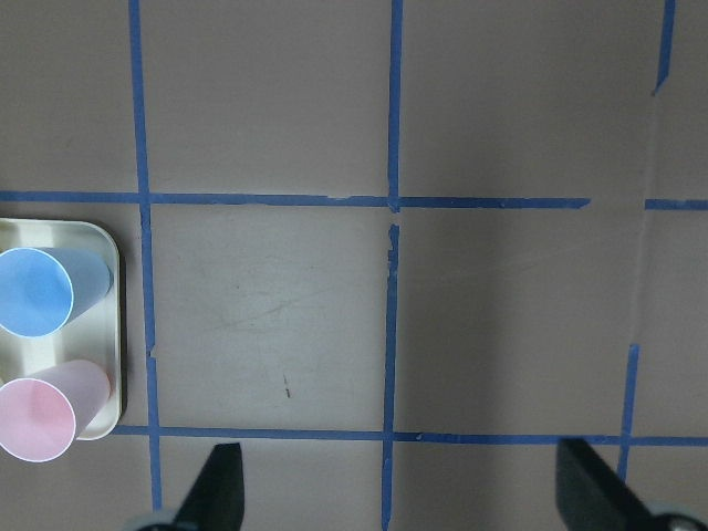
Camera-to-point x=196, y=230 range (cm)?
49.7 cm

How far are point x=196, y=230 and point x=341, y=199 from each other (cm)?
14.4 cm

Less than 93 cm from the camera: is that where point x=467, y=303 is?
Yes

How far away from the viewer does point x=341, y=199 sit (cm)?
49.0 cm

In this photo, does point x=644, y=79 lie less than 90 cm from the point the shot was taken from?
Yes

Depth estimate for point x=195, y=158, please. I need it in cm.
48.6 cm

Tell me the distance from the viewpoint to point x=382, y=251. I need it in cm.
49.7 cm

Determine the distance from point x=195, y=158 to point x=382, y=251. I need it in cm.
19.8 cm

